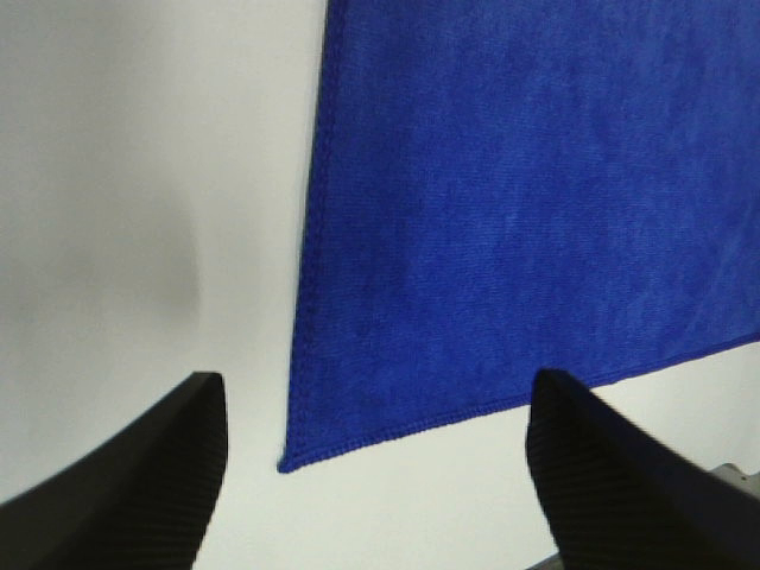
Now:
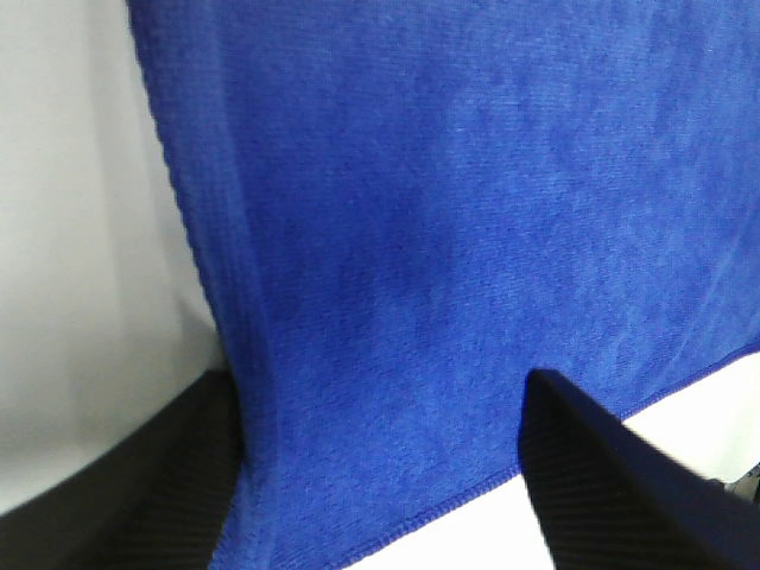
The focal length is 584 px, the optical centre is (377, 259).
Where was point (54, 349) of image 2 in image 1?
[278, 199]
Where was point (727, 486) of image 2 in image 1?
[745, 473]
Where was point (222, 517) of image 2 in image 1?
on the gripper
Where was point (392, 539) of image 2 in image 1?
[466, 417]
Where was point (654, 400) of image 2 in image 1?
[675, 362]
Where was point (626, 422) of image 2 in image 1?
[651, 375]
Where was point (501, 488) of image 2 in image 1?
hidden
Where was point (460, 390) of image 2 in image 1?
[520, 302]
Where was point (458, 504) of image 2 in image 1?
[516, 402]
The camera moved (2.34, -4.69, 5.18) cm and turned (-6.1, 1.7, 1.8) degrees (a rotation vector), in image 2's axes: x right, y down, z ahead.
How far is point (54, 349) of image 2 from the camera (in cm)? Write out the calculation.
In image 1: (278, 199)
Lens distortion: small
Without the rotation = (278, 199) rotated by (6.1, -1.7, -1.8) degrees = (255, 138)
Disparity in y = 138 - 349 = -211 px
Pixels from centre = 138 - 259 = -121 px
Depth = (focal length · move down - pixels from centre · move ahead) / disparity = (584 · (-4.69) - (-121) · 5.18) / (-211) = (-2738.96 - (-626.78)) / (-211) = -2112.18 / (-211) = 10.0 cm
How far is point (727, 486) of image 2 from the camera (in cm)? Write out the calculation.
In image 1: (745, 473)
Lens distortion: small
Without the rotation = (745, 473) rotated by (6.1, -1.7, -1.8) degrees = (716, 391)
Disparity in y = 391 - 486 = -95 px
Pixels from centre = 391 - 259 = 132 px
Depth = (focal length · move down - pixels from centre · move ahead) / disparity = (584 · (-4.69) - 132 · 5.18) / (-95) = (-2738.96 - 683.76) / (-95) = -3422.72 / (-95) = 36.0 cm
